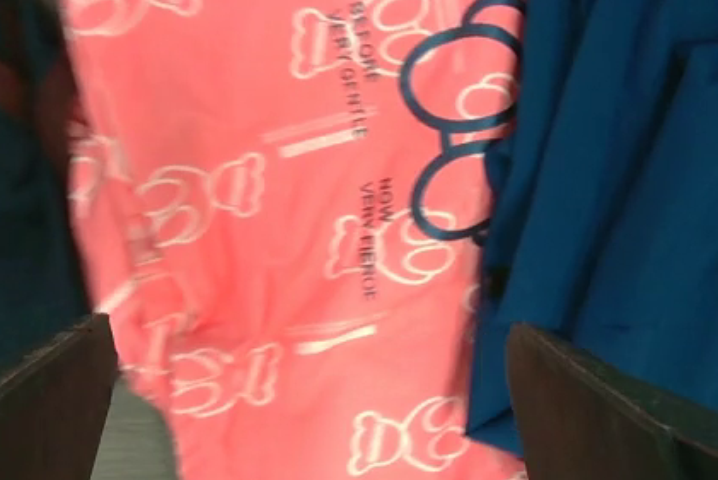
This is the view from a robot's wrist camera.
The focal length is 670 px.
Turning the photo upside down by flipping it top to bottom, on which side would the blue garment at pixel <677, 228> appear, right or left? Answer: right
Does dragging the blue garment at pixel <677, 228> leftward take it away from the middle of the image? Answer: no
